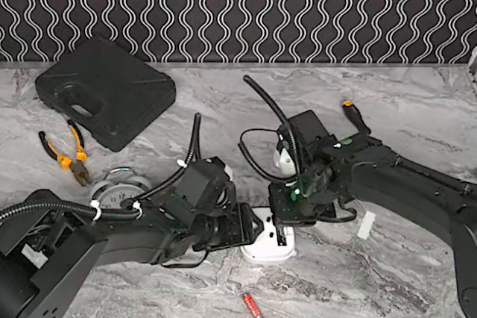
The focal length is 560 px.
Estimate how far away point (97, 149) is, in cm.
108.7
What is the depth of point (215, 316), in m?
0.888
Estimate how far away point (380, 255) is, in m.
0.955
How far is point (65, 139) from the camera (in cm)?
110.8
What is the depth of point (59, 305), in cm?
52.1
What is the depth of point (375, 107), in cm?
116.5
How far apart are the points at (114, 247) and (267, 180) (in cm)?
31.0
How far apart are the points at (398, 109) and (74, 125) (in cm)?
67.2
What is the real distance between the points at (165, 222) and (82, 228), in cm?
19.3
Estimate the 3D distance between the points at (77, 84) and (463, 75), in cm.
83.7
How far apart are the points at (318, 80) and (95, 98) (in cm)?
48.8
